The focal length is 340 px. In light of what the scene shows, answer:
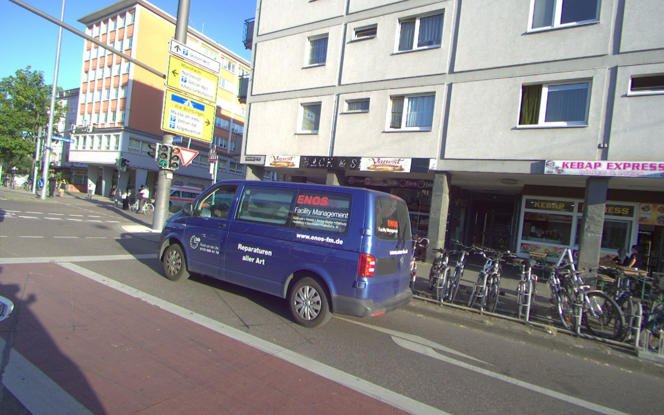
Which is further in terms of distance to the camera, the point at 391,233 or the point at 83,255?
the point at 83,255

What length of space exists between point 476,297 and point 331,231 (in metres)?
4.28

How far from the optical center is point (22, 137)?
43.2 meters

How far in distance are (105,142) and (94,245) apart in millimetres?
41304

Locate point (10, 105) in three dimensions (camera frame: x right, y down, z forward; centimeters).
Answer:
(-3997, -1331, 4228)

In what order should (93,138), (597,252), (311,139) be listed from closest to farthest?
(597,252), (311,139), (93,138)

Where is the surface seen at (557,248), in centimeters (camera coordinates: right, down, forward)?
(779, 107, 1188)

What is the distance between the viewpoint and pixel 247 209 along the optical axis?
19.4 ft

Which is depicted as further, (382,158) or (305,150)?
(305,150)

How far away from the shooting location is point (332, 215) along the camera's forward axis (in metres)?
4.53

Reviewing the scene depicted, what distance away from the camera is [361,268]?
4287mm

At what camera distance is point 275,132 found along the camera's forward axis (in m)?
15.6

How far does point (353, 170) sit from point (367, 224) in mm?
10042

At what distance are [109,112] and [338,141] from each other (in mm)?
40885

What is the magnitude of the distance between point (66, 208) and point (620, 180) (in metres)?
23.5

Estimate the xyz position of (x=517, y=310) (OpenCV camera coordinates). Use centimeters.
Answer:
(364, 177, 673)

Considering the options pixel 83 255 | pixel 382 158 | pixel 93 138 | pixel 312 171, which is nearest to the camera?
pixel 83 255

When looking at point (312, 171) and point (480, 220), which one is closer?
point (312, 171)

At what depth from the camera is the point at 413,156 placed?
12013 millimetres

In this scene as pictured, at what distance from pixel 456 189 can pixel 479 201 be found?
263 centimetres

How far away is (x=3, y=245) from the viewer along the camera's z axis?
7.13 metres

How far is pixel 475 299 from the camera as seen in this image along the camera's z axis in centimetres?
635

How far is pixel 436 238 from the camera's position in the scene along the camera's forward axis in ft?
38.3
